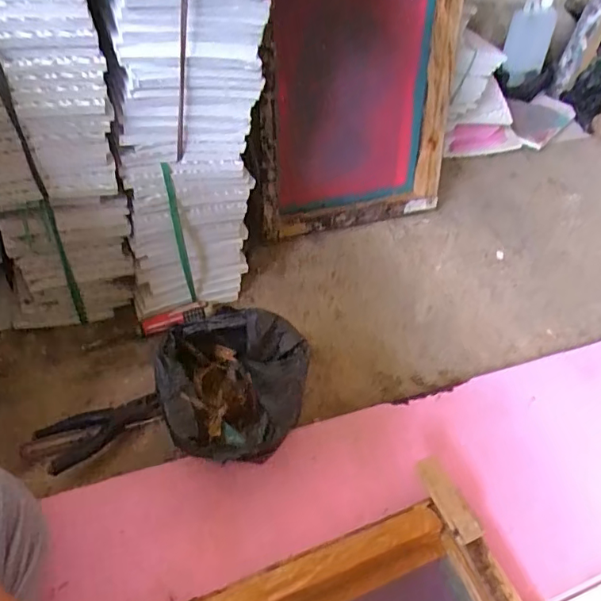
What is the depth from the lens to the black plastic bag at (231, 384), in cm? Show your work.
Opposite edges: (155, 383), (305, 383)
Real size parallel to the image plane ~ 17.6 cm
Apparent size = 305 - 155 = 150 px
Focal length ~ 520 px
Depth = focal length * real size / apparent size = 520 * 17.6 / 150 = 61.0 cm
